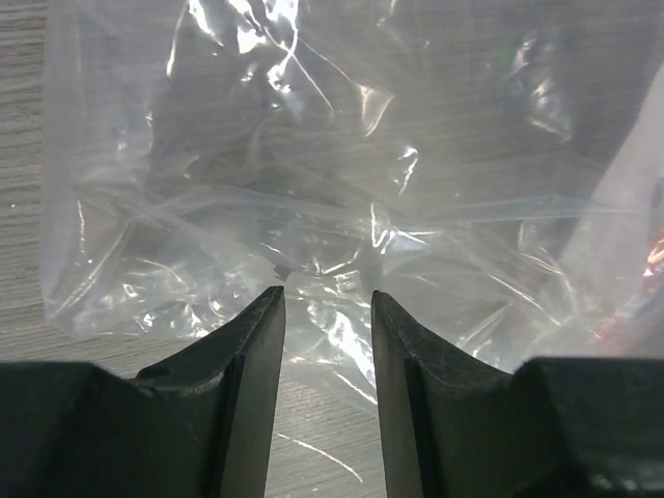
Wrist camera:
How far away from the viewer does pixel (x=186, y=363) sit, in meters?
0.079 meters
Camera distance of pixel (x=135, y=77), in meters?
0.130 meters
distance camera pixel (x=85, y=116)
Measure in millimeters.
131 millimeters
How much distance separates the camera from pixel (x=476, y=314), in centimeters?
21.7 centimeters
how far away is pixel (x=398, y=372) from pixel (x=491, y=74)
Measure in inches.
5.1 inches
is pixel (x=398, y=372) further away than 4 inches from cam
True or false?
false
